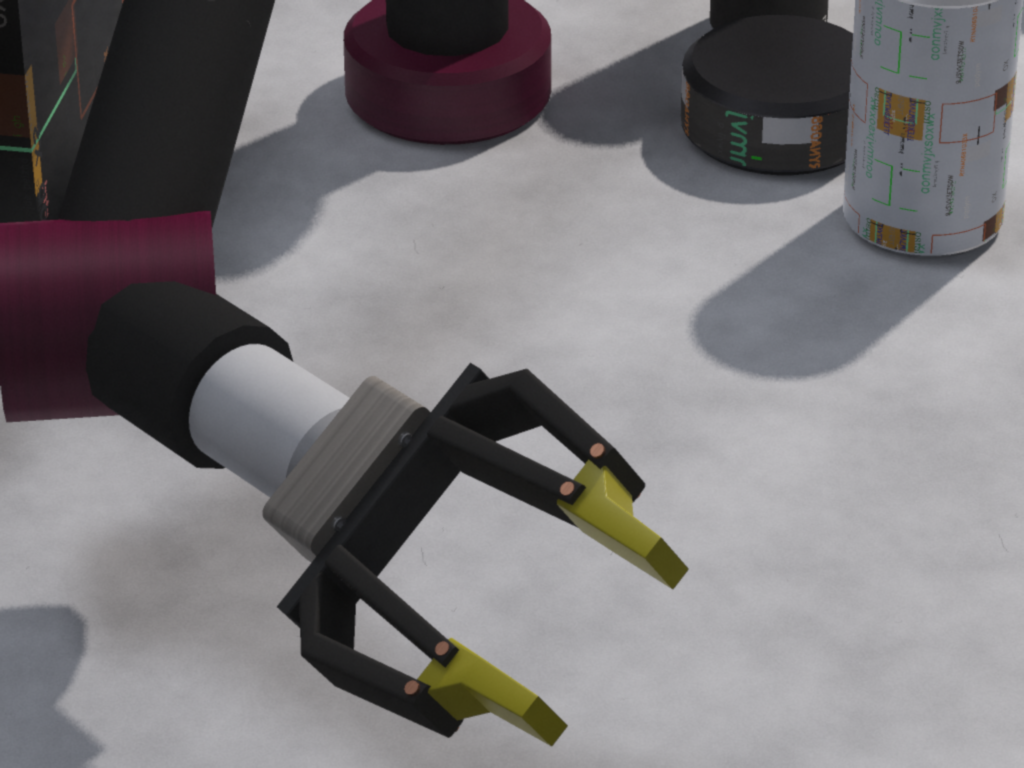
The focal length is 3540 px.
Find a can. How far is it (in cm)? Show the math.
Position in the image: (769, 94)
Opposite edges: (681, 89), (848, 99)
Size in the image = sqrt((848 - 681)**2 + (99 - 89)**2) = 167 px
Actual size ~ 7.2 cm
Depth = focal length * actual size / size in the image = 3540 * 7.2 / 167 = 152.6 cm
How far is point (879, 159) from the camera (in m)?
1.42
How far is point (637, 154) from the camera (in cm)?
150.6
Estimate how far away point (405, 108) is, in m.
1.50
